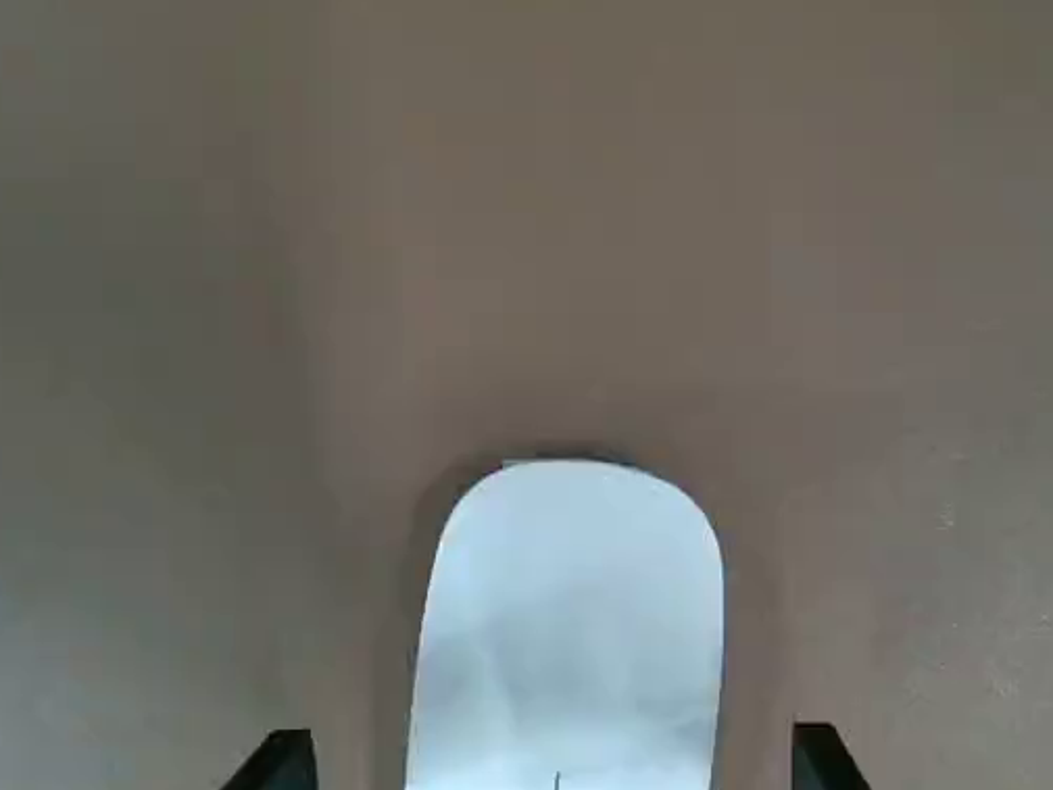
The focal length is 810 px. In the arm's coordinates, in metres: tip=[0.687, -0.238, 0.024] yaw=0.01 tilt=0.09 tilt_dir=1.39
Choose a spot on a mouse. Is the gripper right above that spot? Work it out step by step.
Mouse: at (557, 699)
Spot straight below the gripper: (561, 732)
Gap right in the picture ≈ -0.001 m
Gap up in the picture ≈ 0.007 m
Picture right, in the arm's axes = (cos(yaw), sin(yaw)) = (cos(0.01), sin(0.01)) = (1.000, 0.010)
Picture up, in the arm's axes = (-sin(yaw), cos(yaw)) = (-0.010, 1.000)
Move = gap right · picture right + gap up · picture up = -0.001 · (1.000, 0.010) + 0.007 · (-0.010, 1.000) = (-0.001, 0.007) m
Goal = tip + move = (0.687, -0.238) + (-0.001, 0.007) = (0.686, -0.231) m
Length of the move = √((-0.001)² + 0.007²) = 0.007 m
Lined up (within 0.02 m)? 0.007 < 0.02, so yes
